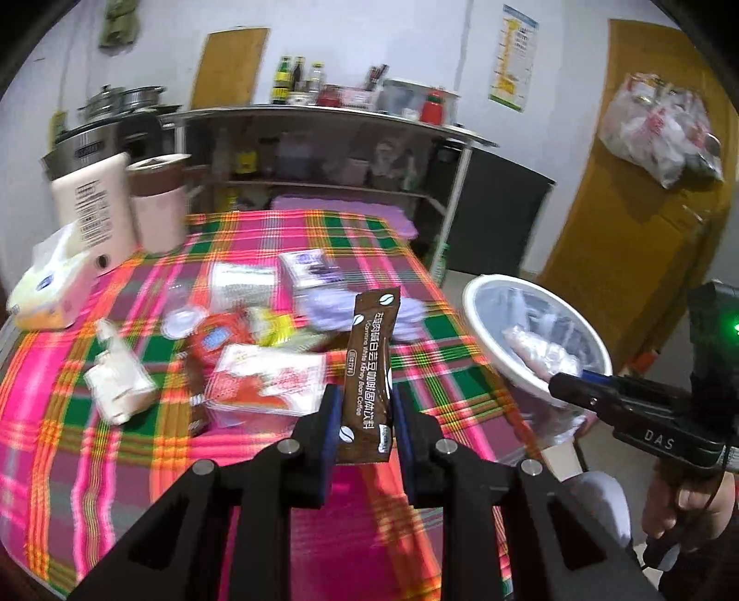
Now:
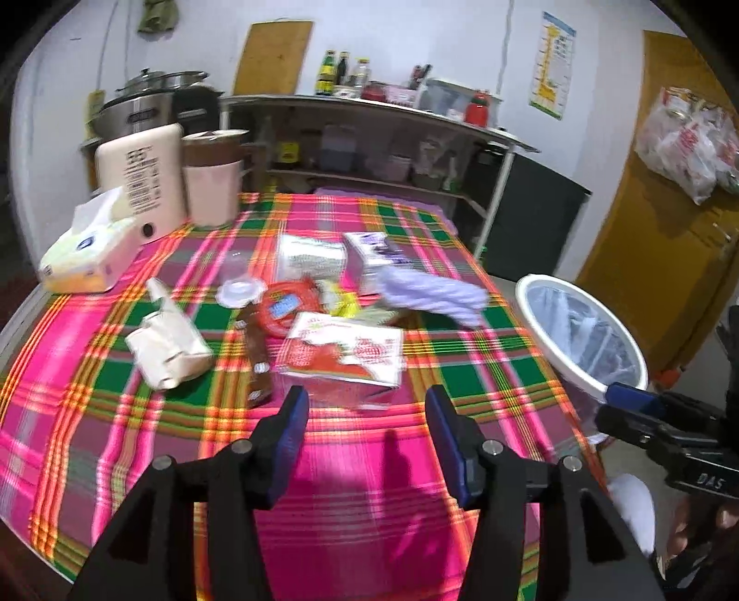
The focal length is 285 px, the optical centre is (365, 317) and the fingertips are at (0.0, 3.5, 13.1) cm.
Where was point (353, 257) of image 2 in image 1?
[286, 279]
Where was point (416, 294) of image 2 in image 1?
[342, 316]
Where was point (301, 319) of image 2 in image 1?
[228, 352]
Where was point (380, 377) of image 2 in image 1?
[298, 407]
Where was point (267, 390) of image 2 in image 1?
[204, 420]
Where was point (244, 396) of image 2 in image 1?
[186, 425]
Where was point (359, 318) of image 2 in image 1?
[285, 345]
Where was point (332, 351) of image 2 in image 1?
[254, 383]
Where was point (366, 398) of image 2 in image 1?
[289, 425]
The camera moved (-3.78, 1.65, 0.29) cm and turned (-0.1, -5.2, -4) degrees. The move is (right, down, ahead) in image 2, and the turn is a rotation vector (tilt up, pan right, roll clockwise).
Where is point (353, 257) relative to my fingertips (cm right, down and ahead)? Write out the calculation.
In image 1: (286, 279)
Lens distortion: small
Corrected for the turn = (286, 279) rotated by (0.1, 5.2, 4) degrees = (316, 275)
Disparity in x = 316 - 353 = -37 px
Pixels from centre = 316 - 365 = -49 px
Depth = (focal length · move right - pixels from centre · move ahead) / disparity = (285 · (-3.78) - (-49) · 0.29) / (-37) = (-1077.3 - (-14.21)) / (-37) = -1063.09 / (-37) = 28.7 cm
Right of the camera = (x - centre x) · depth / focal length = (353 - 365) · 28.7 / 285 = -1.2 cm
Down from the camera = (y - centre y) · depth / focal length = (257 - 317) · 28.7 / 285 = -6.0 cm
Offset = (right, down, depth) - fingertips = (-1.2, -6.0, 28.7) - (0.0, 3.5, 13.1) = (-1.2, -9.5, 15.6) cm
Between the fingers? no
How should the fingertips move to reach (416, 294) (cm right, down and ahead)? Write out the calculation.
In image 1: (342, 316)
Lens distortion: small
Corrected for the turn = (342, 316) rotated by (0.1, 5.2, 4) degrees = (368, 315)
Disparity in x = 368 - 416 = -48 px
Pixels from centre = 368 - 365 = 3 px
Depth = (focal length · move right - pixels from centre · move ahead) / disparity = (285 · (-3.78) - 3 · 0.29) / (-48) = (-1077.3 - 0.87) / (-48) = -1078.17 / (-48) = 22.5 cm
Right of the camera = (x - centre x) · depth / focal length = (416 - 365) · 22.5 / 285 = 4.0 cm
Down from the camera = (y - centre y) · depth / focal length = (294 - 317) · 22.5 / 285 = -1.8 cm
Offset = (right, down, depth) - fingertips = (4.0, -1.8, 22.5) - (0.0, 3.5, 13.1) = (4.0, -5.3, 9.4) cm
Between the fingers? no
